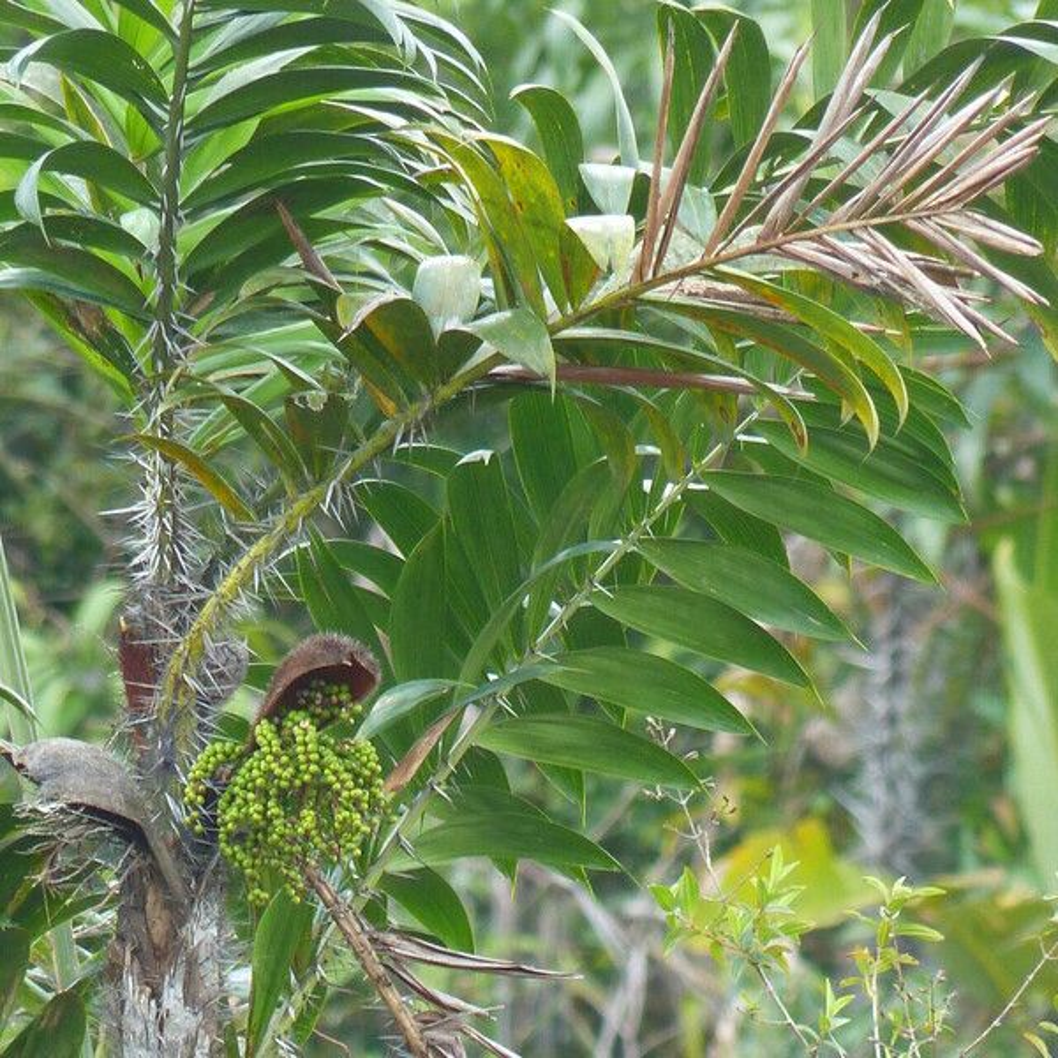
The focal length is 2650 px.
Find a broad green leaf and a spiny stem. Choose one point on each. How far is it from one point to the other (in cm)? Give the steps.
Broad green leaf: pixel (302, 92), depth: about 242.7 cm
Spiny stem: pixel (272, 543), depth: about 239.9 cm
Difference across the image: about 41.4 cm
Depth difference = 242.7 - 239.9 = 2.8 cm
Straight-line distance = sqrt(difference across the image^2 + depth difference^2) = sqrt(41.4^2 + 2.8^2) = 41.5 cm
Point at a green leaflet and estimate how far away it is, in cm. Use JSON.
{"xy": [820, 519], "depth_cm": 253.5}
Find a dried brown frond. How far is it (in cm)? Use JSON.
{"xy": [889, 196], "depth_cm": 212.2}
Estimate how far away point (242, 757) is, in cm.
229.3
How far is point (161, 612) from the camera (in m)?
2.42
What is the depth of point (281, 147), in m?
2.43
